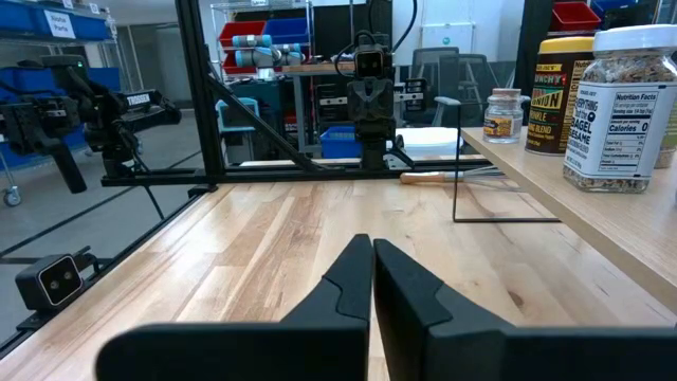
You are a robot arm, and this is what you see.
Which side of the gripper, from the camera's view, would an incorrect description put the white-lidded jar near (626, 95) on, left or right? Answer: left
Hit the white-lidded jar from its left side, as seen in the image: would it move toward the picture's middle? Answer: no
